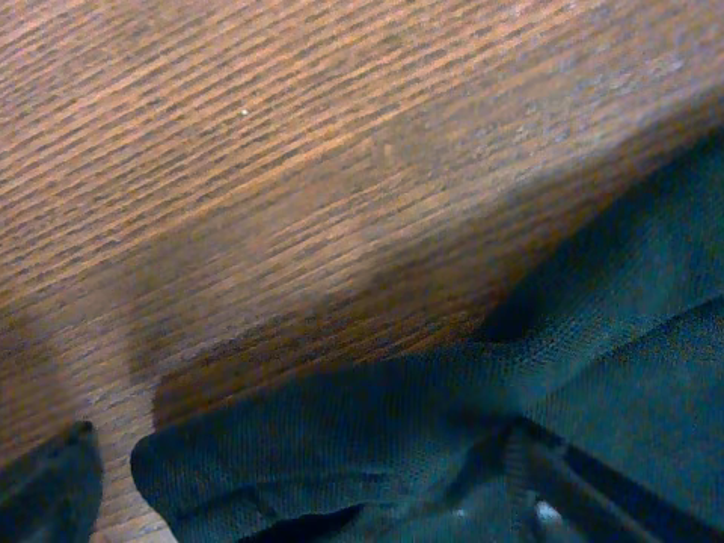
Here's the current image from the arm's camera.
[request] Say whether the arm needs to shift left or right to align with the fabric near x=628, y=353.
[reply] right
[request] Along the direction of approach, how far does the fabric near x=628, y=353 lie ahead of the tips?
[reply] 0.007 m
